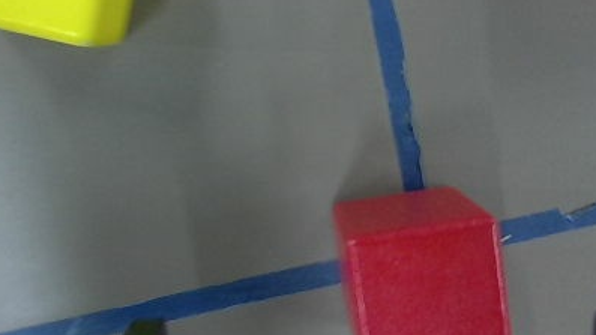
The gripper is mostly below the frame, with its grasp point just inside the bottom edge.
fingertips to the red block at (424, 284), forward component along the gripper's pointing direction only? 0.067 meters.
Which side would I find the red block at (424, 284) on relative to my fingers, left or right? Right.
